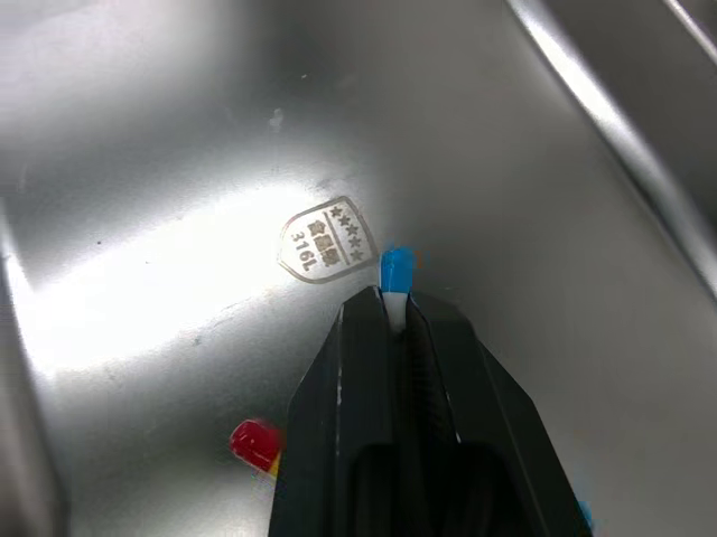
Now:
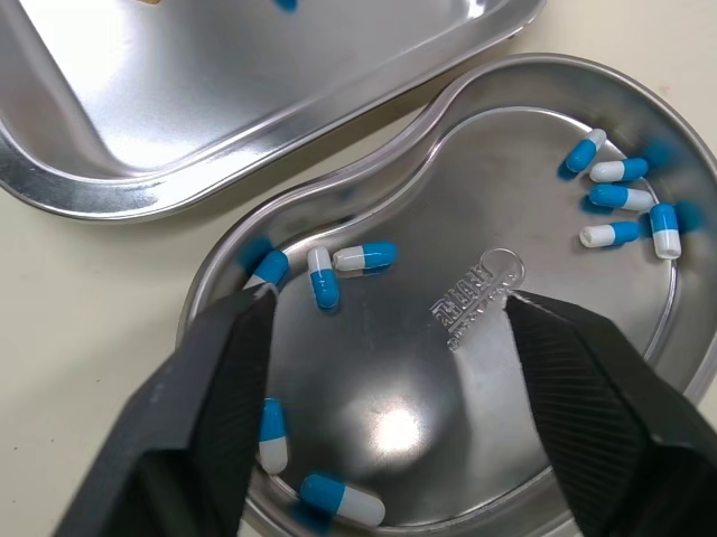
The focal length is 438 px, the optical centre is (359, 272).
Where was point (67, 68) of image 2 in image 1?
out of view
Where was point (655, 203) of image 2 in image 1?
out of view
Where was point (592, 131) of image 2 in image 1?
out of view
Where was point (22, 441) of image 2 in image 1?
out of view
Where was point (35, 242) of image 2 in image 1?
out of view
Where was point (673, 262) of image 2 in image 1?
out of view
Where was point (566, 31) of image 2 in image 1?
out of view
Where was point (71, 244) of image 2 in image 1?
out of view
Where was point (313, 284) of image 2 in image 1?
out of view
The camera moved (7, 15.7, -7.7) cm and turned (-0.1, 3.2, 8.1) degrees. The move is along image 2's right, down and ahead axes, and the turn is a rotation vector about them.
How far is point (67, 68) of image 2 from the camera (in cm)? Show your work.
In image 1: out of view, so can't triangulate
Estimated depth: about 15.9 cm
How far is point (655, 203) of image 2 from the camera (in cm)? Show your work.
In image 1: out of view, so can't triangulate
Estimated depth: about 15.5 cm
